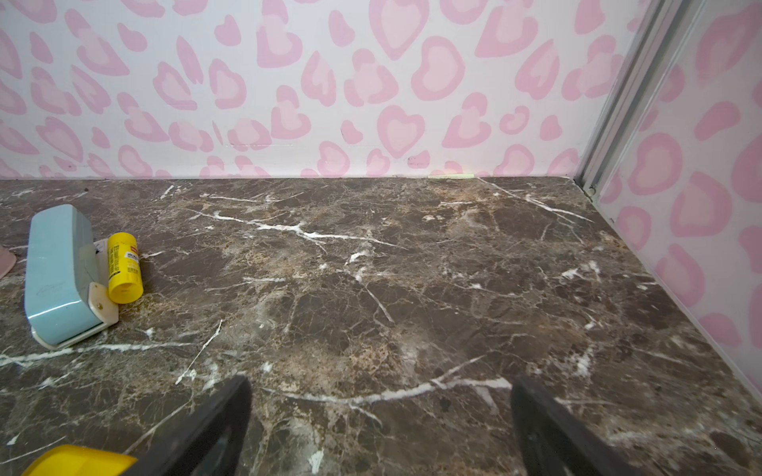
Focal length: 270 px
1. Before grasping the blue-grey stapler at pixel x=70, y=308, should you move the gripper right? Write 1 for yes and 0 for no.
0
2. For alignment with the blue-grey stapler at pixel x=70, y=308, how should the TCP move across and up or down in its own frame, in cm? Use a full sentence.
The sideways and vertical offset from the gripper's axis to the blue-grey stapler at pixel x=70, y=308 is 25.5 centimetres left and 5.8 centimetres down.
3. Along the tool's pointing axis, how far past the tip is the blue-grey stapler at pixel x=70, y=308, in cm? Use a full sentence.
Depth-wise, along the approach, the blue-grey stapler at pixel x=70, y=308 lies in front of the fingers by 10.7 centimetres.
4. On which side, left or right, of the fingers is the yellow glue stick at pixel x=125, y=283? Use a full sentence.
Relative to my fingers, the yellow glue stick at pixel x=125, y=283 is on my left.
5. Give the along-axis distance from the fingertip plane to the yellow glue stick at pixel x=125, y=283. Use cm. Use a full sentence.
In the pointing direction, the distance still to close between the jaws and the yellow glue stick at pixel x=125, y=283 is 14.9 centimetres.
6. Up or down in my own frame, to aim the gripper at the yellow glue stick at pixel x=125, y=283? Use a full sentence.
To aim directly at the yellow glue stick at pixel x=125, y=283, the end effector must shift, in its own frame, down.
